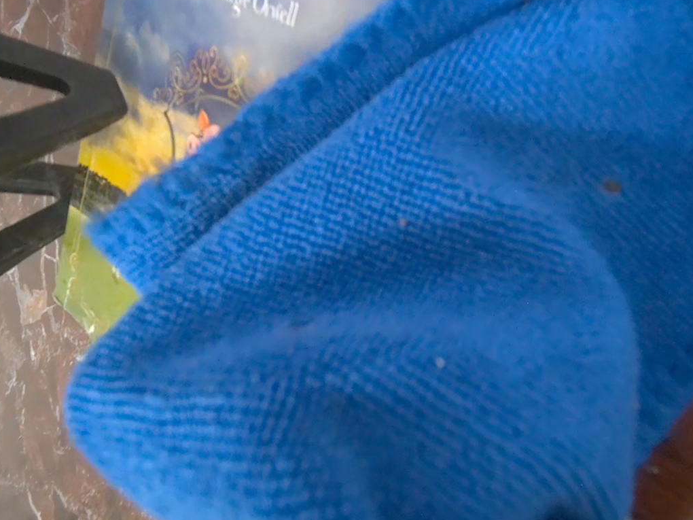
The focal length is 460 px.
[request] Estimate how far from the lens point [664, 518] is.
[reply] Around 7.4 centimetres.
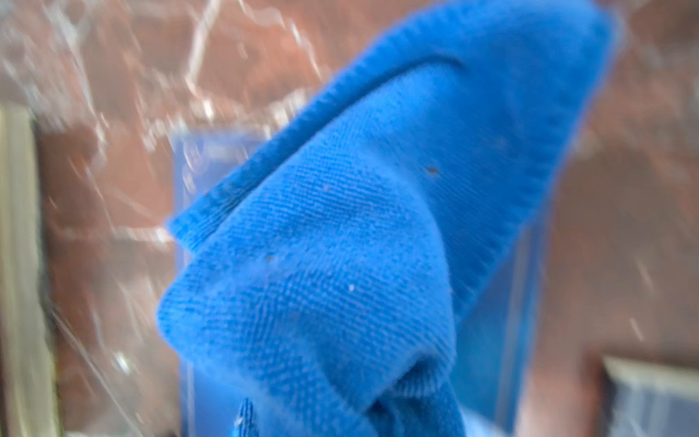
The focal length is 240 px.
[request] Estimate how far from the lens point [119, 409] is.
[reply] Around 14.8 centimetres.
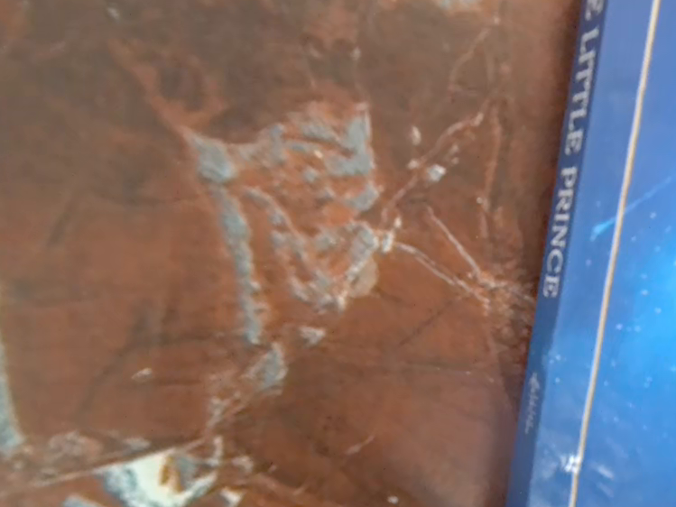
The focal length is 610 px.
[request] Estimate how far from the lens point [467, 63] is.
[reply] Around 9.2 centimetres.
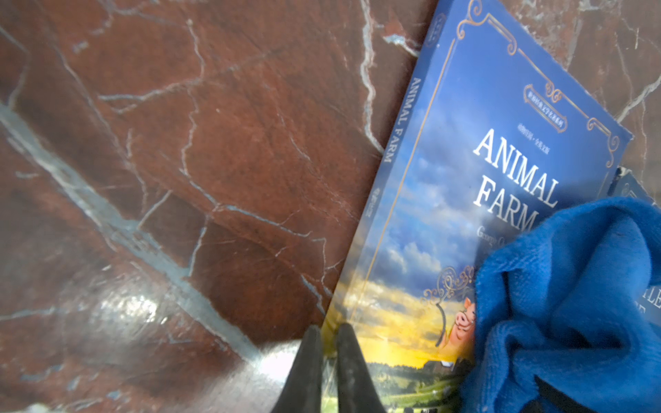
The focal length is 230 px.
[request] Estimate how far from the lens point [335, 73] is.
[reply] Around 9.0 centimetres.
